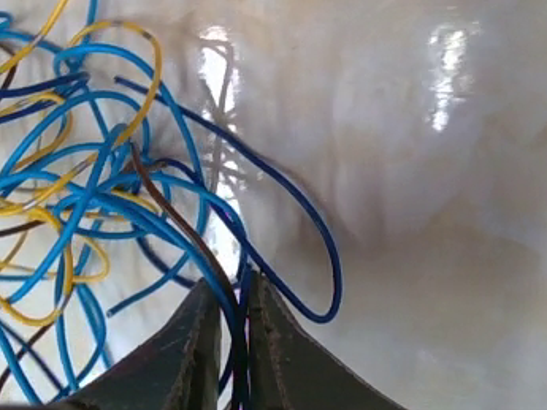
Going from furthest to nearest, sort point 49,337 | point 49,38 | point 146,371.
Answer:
point 49,337
point 49,38
point 146,371

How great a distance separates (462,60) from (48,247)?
134mm

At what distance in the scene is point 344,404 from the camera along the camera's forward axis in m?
0.077

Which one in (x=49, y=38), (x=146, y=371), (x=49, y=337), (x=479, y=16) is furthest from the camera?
(x=49, y=337)

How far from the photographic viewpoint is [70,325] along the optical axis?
0.200 meters

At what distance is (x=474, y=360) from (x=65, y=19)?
0.138m

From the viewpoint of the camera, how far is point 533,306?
0.133 m

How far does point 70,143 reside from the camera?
0.592ft

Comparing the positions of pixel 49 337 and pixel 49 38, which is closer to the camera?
pixel 49 38

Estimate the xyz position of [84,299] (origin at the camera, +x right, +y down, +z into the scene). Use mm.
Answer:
(-59, 30, 191)

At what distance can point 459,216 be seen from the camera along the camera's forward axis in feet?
0.444

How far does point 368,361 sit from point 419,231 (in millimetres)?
36

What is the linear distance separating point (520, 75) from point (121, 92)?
0.330 feet

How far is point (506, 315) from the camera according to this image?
0.136 metres

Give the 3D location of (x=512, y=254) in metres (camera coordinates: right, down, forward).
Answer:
(0.050, 0.010, 0.132)

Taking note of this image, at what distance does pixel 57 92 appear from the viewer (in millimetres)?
176

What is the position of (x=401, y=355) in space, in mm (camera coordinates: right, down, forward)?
(31, 36, 149)

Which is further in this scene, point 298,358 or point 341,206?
point 341,206

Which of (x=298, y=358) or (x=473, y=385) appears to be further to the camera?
(x=473, y=385)

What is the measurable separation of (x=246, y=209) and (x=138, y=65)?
0.047 metres

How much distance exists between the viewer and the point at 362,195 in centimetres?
14.4

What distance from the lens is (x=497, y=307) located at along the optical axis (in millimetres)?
136

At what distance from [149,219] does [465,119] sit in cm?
7.3
